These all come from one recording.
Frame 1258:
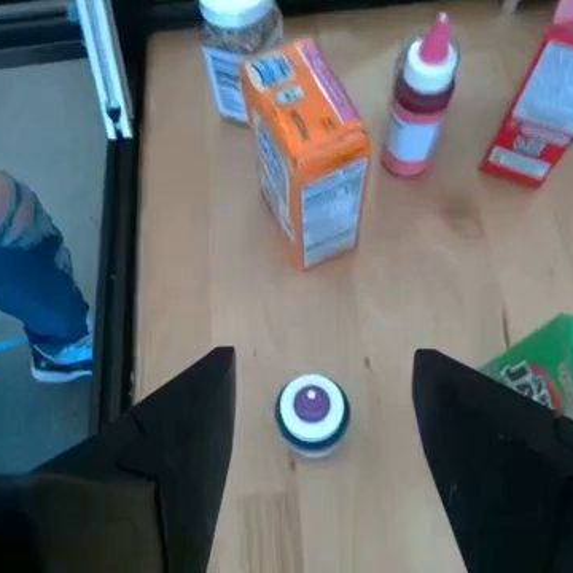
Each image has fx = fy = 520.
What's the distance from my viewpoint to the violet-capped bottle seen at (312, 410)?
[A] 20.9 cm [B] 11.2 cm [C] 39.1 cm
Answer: A
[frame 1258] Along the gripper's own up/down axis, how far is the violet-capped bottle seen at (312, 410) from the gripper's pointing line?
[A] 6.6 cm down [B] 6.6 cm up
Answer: A
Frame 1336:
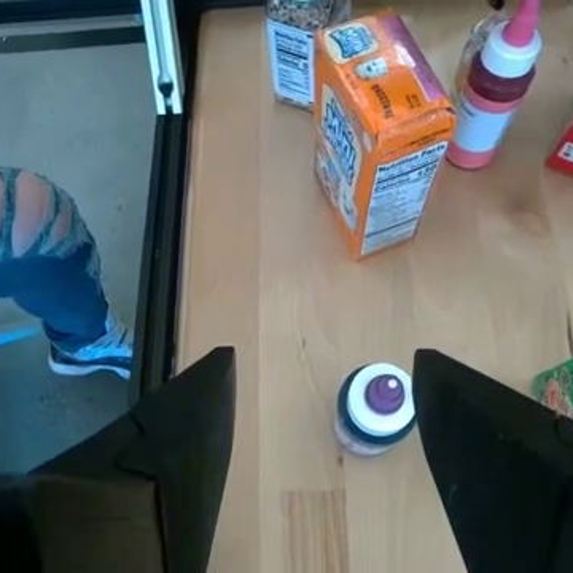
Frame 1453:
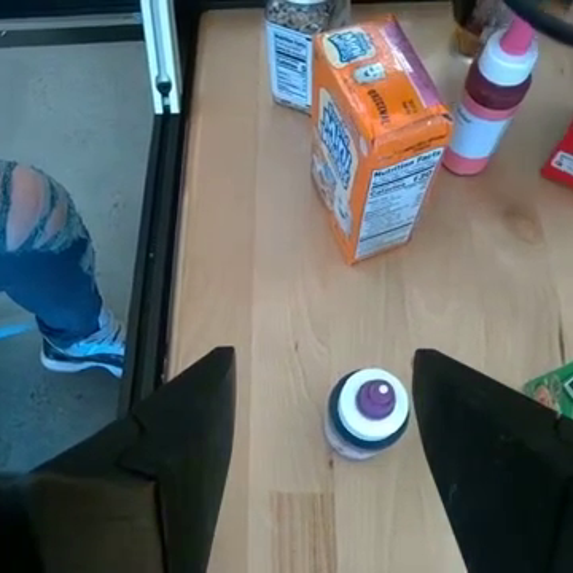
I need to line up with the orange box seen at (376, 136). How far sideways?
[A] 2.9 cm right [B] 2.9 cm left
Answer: A
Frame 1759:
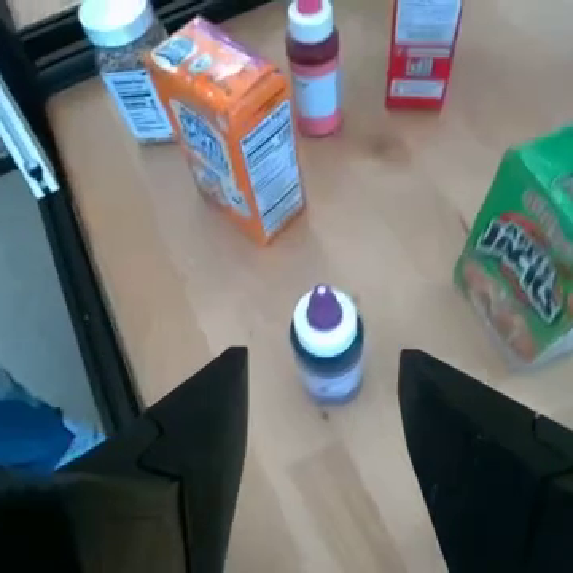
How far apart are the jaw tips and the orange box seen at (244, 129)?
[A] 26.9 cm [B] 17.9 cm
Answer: B
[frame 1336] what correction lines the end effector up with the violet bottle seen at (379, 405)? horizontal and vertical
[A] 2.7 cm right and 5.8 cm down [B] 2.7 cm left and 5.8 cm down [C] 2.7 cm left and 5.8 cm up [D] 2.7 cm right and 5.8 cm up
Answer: A
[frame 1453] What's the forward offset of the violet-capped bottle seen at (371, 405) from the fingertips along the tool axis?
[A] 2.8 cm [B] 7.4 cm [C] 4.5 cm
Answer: B
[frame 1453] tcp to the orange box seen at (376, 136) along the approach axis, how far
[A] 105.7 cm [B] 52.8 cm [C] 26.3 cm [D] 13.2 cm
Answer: D
